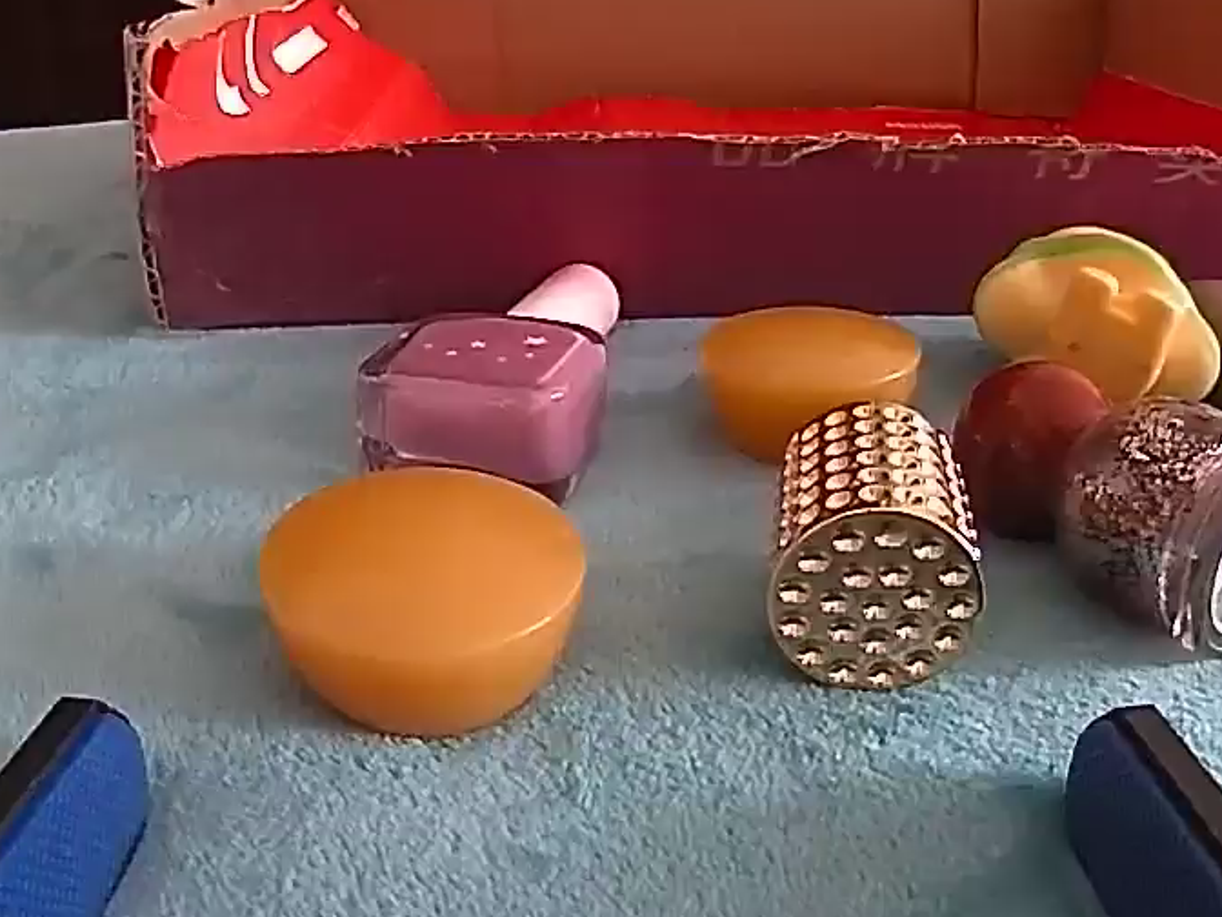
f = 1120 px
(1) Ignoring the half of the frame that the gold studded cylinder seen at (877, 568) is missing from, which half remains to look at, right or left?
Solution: right
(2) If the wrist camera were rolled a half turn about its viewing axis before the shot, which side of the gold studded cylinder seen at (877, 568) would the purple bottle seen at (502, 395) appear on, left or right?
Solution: right
